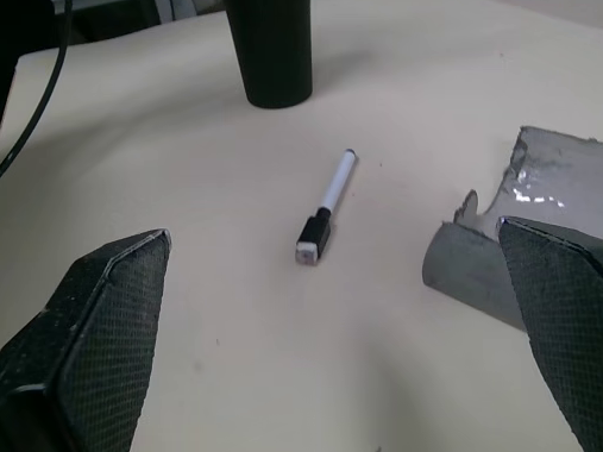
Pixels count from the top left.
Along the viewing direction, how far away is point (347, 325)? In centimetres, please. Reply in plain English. The depth at point (347, 325) is 21.4 cm.
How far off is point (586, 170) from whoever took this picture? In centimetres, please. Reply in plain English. Measured from the camera, point (586, 170) is 25.4 cm away.
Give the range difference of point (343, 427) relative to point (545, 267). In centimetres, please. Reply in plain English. The additional distance from the camera to point (343, 427), beyond point (545, 267), is 9.0 cm.
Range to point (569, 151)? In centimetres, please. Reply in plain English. Relative to the camera, point (569, 151) sits at a depth of 25.8 cm.
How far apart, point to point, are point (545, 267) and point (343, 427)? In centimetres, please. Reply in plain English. The actual distance between point (545, 267) and point (343, 427) is close to 11.5 cm.
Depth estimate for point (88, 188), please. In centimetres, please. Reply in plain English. The distance between the lens and point (88, 188) is 32.8 cm.
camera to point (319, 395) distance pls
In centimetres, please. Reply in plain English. Measured from the camera, point (319, 395) is 18.7 cm away.
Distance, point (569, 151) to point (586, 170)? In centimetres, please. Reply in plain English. Between point (569, 151) and point (586, 170), the distance is 1.4 cm.
